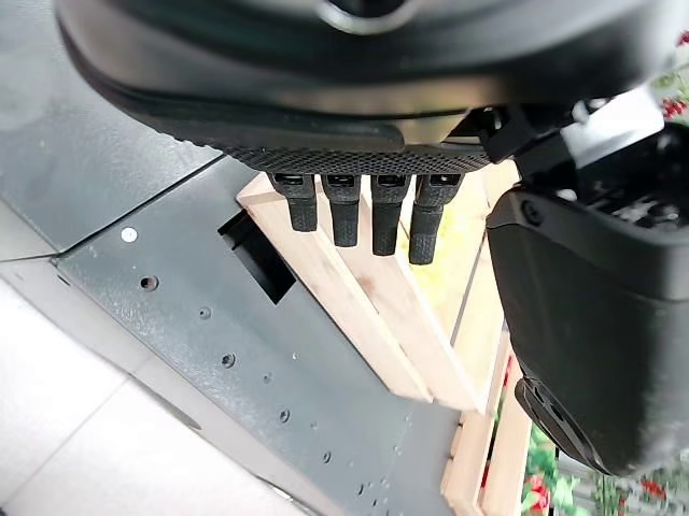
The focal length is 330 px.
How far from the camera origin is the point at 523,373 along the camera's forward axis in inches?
4.03

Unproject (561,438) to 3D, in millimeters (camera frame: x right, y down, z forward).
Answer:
(59, 50, 96)

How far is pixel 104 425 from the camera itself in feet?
1.889

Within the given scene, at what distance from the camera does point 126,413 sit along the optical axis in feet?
1.978

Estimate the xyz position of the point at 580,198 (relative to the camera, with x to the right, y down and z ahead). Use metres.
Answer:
(0.043, -0.014, 0.064)

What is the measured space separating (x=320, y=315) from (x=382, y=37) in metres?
0.361

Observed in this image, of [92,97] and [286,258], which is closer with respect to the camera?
[92,97]

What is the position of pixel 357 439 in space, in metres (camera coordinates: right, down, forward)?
(-0.004, 0.237, 0.454)

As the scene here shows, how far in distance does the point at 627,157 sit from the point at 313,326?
0.355m

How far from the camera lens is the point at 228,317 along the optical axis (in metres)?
0.301

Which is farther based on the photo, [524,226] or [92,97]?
[92,97]

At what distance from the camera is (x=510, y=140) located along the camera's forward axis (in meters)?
0.063

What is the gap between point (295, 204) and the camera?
13.9cm

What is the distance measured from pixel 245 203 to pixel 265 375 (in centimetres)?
17.3

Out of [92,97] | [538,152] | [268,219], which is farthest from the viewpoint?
[268,219]

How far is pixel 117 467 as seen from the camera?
1.933 feet

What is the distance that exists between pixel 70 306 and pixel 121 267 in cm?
7.6

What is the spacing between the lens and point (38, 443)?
19.79 inches

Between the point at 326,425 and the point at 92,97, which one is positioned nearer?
the point at 92,97

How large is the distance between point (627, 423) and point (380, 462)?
20.06 inches

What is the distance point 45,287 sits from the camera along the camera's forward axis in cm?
27.1

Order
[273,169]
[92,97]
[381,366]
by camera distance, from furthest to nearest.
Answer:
[381,366], [92,97], [273,169]

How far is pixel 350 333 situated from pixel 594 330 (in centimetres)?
35.3
